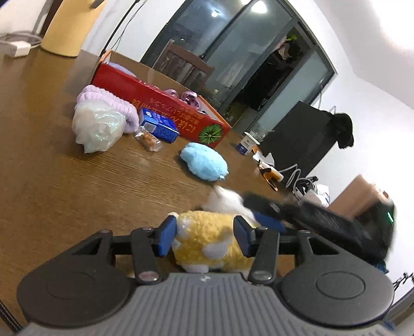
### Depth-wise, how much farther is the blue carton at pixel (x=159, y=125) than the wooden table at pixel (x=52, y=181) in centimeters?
around 19 cm

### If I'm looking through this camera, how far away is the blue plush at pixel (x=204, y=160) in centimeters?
around 31 cm

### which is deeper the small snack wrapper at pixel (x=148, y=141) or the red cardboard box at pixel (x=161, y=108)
the red cardboard box

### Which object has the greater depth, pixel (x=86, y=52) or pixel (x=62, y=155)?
pixel (x=86, y=52)

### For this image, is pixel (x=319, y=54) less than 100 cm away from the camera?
no

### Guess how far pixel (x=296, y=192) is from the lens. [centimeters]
around 73 cm

